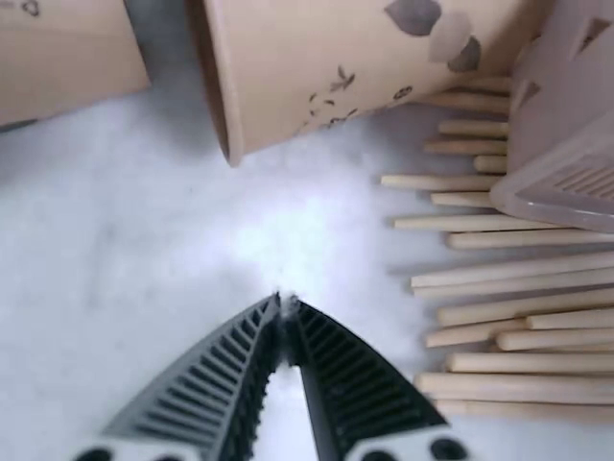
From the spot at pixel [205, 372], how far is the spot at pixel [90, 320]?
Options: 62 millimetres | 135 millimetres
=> 62 millimetres
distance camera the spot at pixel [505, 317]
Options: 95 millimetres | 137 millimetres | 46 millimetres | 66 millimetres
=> 137 millimetres
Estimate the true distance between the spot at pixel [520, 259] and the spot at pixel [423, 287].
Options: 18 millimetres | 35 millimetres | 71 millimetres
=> 35 millimetres
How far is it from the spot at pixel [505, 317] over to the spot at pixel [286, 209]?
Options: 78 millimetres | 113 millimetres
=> 78 millimetres
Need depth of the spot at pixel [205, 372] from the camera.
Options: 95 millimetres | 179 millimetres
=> 95 millimetres
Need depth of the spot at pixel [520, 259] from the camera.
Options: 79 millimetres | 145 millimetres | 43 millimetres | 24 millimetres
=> 145 millimetres
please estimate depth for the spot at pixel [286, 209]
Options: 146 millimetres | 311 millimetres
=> 146 millimetres
